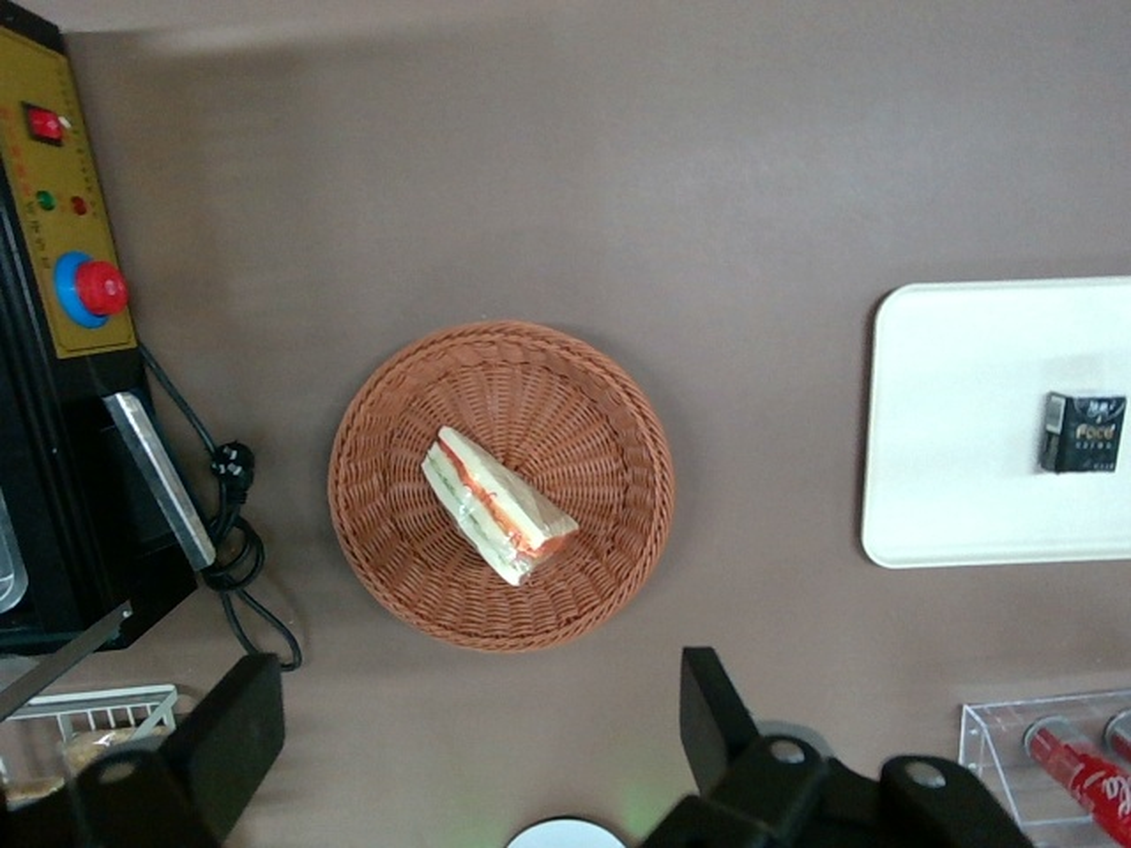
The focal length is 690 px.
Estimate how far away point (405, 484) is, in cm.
62.1
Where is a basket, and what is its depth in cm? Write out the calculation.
Location: (527, 389)
Opposite edges: (329, 486), (672, 486)
Size in the image = 672 - 329 = 343 px
Real size ~ 28.9 cm
Depth = focal length * real size / size in the image = 690 * 28.9 / 343 = 58.1 cm
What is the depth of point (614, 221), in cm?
58.8
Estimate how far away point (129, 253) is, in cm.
58.6
